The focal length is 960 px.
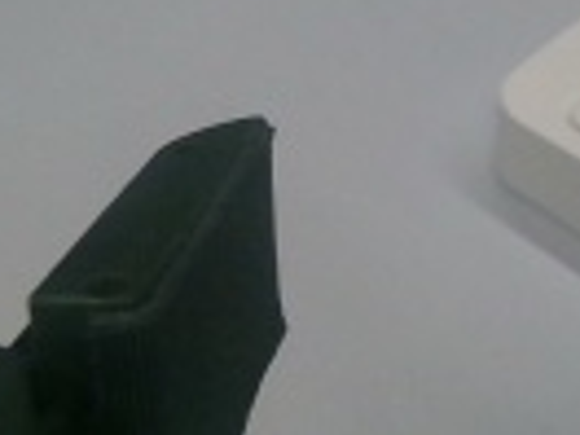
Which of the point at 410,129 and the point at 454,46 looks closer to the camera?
the point at 410,129

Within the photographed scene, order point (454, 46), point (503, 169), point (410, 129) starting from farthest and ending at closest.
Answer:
1. point (454, 46)
2. point (410, 129)
3. point (503, 169)

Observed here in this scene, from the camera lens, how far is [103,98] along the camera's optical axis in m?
0.342

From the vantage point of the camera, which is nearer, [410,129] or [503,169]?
[503,169]

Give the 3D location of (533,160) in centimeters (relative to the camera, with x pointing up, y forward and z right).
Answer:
(1.6, 27.3, 7.2)

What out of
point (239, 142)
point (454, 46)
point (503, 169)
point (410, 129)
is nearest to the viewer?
point (239, 142)

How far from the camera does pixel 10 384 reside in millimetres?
70

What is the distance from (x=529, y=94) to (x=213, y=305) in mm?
212

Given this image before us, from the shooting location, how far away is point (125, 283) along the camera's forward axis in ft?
0.243

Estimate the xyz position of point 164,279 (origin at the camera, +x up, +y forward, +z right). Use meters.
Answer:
(-0.004, 0.075, -0.009)

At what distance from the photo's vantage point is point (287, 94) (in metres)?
0.334

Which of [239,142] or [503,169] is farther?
[503,169]

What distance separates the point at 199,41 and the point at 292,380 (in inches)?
5.87

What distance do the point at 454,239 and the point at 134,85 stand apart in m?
0.131

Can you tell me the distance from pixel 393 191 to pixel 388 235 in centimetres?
1.8

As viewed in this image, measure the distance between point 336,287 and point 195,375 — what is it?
201mm

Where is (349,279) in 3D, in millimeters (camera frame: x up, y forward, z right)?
(-17, 280, 18)

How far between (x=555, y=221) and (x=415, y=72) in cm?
8.2

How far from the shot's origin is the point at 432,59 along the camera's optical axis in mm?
337

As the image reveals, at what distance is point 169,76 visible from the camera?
347mm

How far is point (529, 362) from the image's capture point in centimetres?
25.5

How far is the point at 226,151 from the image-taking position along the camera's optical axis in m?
0.094

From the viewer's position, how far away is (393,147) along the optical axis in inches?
12.28
